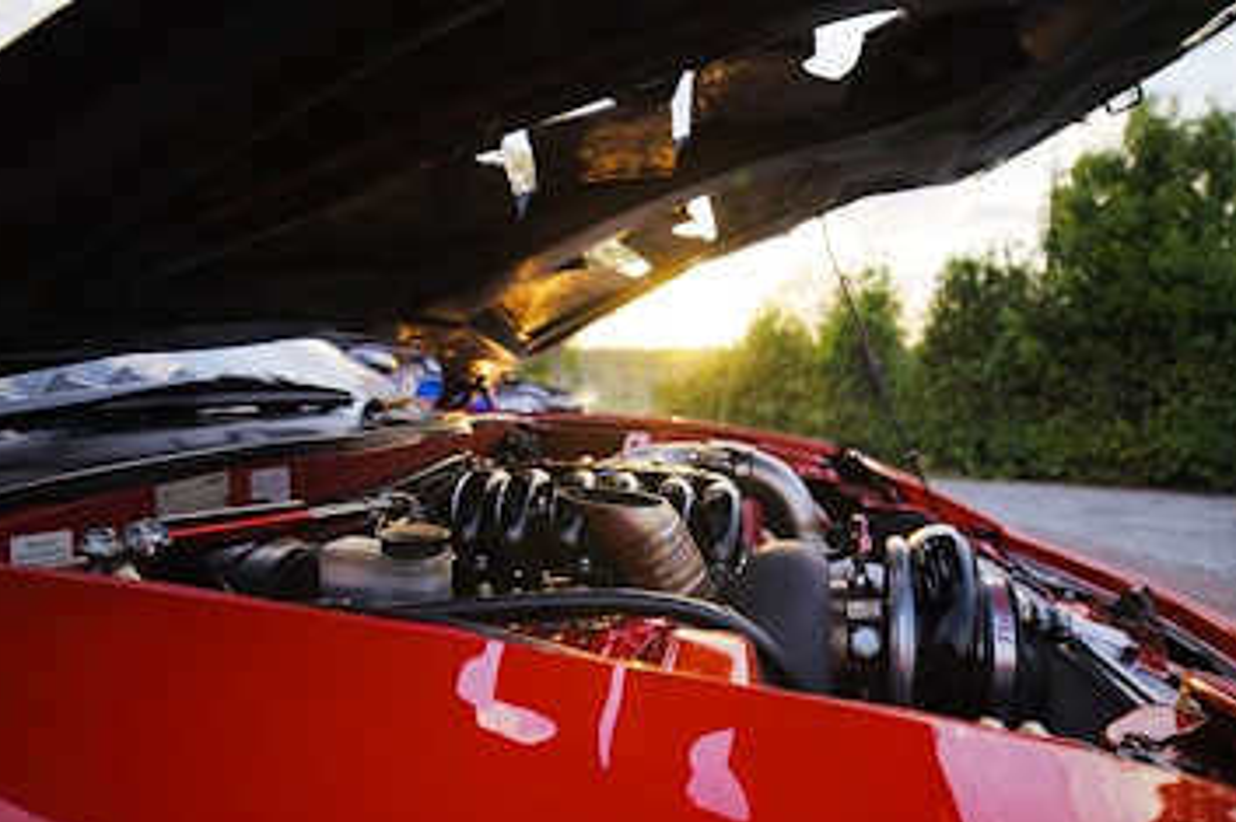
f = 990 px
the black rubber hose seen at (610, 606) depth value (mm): 719
